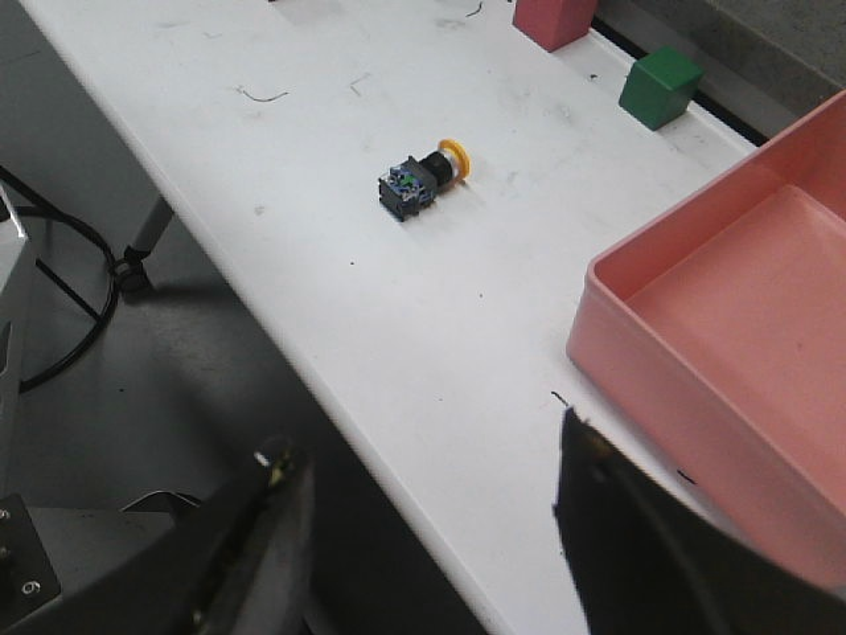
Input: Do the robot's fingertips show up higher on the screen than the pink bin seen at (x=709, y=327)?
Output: no
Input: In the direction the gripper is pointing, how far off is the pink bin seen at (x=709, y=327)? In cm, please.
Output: around 36.6 cm
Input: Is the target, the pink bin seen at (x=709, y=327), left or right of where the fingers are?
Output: right
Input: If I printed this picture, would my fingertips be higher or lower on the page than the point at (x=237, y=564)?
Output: higher
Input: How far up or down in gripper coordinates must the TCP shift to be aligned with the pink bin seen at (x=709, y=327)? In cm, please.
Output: down: 12.3 cm
